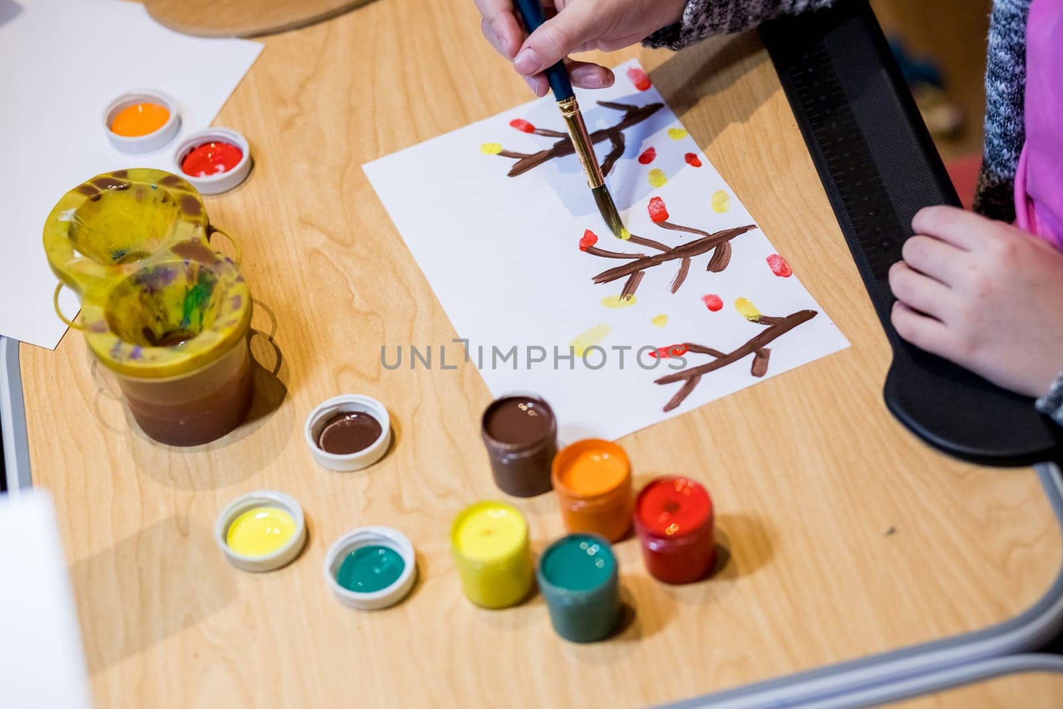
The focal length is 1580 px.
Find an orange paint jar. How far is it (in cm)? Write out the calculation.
Pixel: (594, 488)
Edges: (579, 441), (611, 541)
Size in pixels = √((611 - 579)² + (541 - 441)²) = 105 px
Physical size ≈ 4.7 cm
Distance from the camera = focal length × physical size / size in pixels = 1580 × 4.7 / 105 = 70.7 cm
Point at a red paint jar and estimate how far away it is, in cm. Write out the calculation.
Pixel: (675, 529)
Edges: (668, 478), (683, 583)
Size in pixels = √((683 - 668)² + (583 - 478)²) = 106 px
Physical size ≈ 4.6 cm
Distance from the camera = focal length × physical size / size in pixels = 1580 × 4.6 / 106 = 68.6 cm
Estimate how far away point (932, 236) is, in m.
0.773
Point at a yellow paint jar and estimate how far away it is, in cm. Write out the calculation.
Pixel: (492, 554)
Edges: (482, 502), (503, 607)
Size in pixels = √((503 - 482)² + (607 - 502)²) = 107 px
Physical size ≈ 4.7 cm
Distance from the camera = focal length × physical size / size in pixels = 1580 × 4.7 / 107 = 69.4 cm
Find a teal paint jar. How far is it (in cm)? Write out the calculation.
Pixel: (580, 587)
Edges: (572, 535), (590, 641)
Size in pixels = √((590 - 572)² + (641 - 535)²) = 108 px
Physical size ≈ 4.6 cm
Distance from the camera = focal length × physical size / size in pixels = 1580 × 4.6 / 108 = 67.3 cm
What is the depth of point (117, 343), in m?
0.725
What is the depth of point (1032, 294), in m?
0.733
